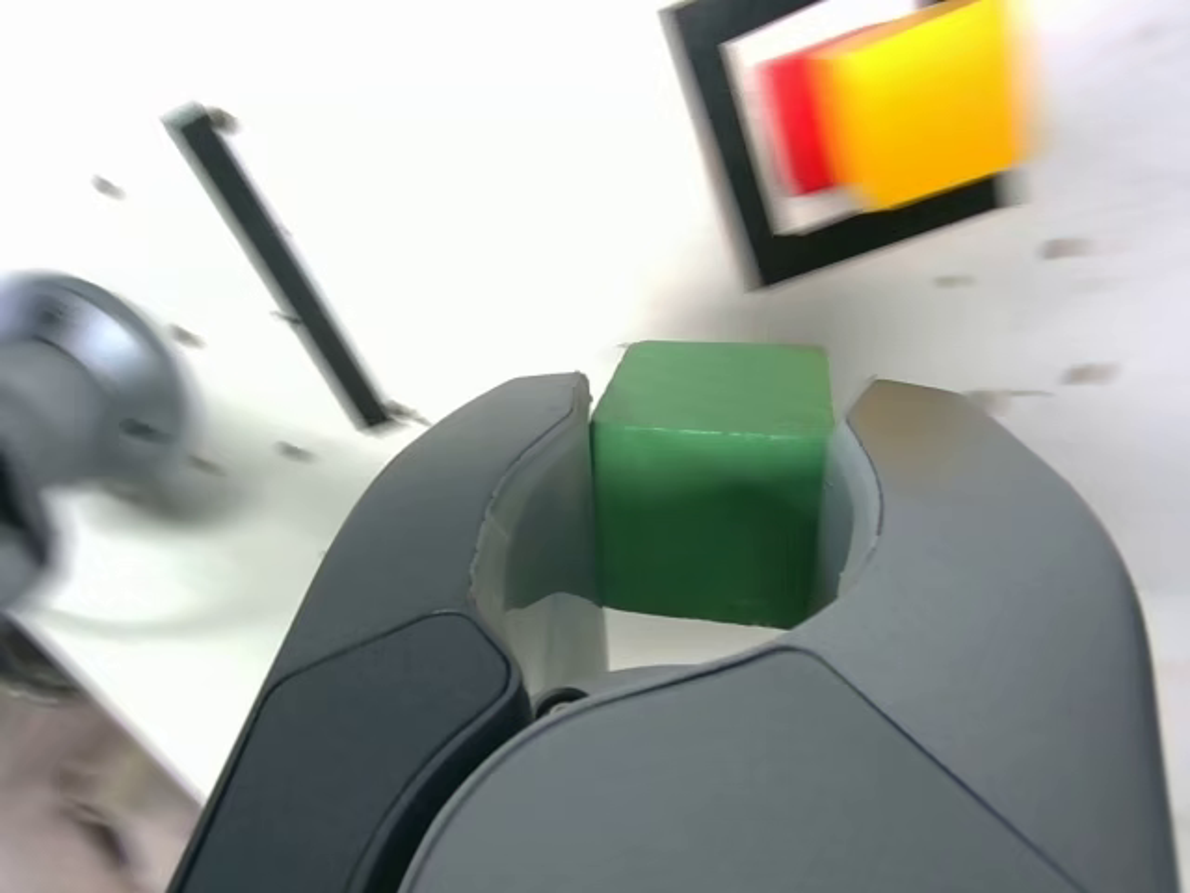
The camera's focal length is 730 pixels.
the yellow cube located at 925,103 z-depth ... 18 centimeters
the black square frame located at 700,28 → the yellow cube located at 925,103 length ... 10 centimeters
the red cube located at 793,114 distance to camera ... 22 centimeters
